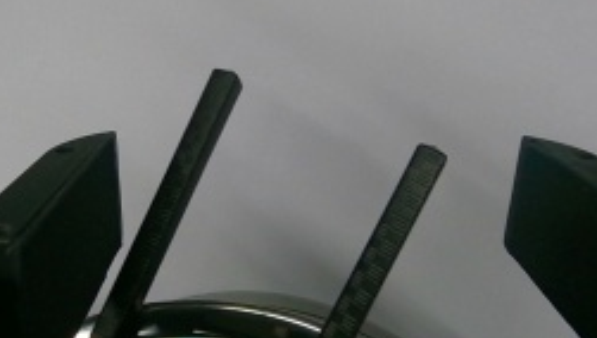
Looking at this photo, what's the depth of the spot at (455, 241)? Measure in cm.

15.5 cm

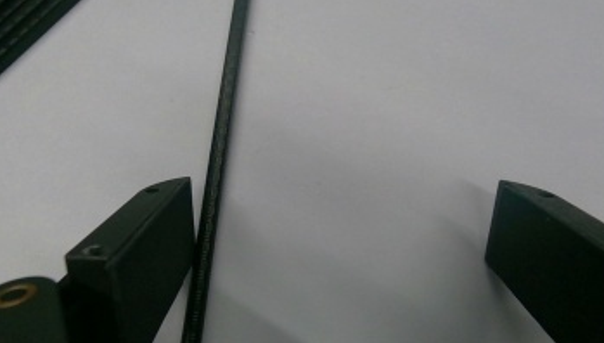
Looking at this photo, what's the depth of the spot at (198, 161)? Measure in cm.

11.7 cm

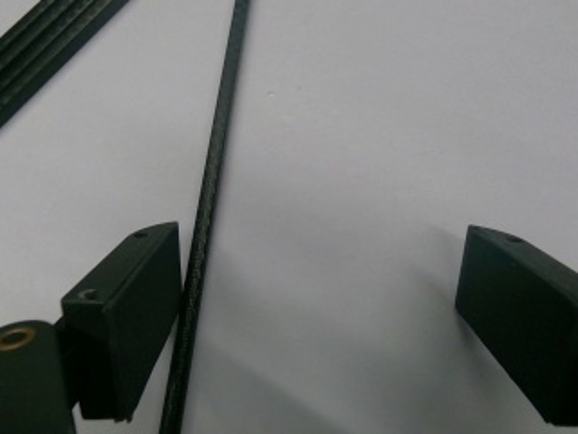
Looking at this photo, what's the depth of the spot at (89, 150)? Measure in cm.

12.3 cm

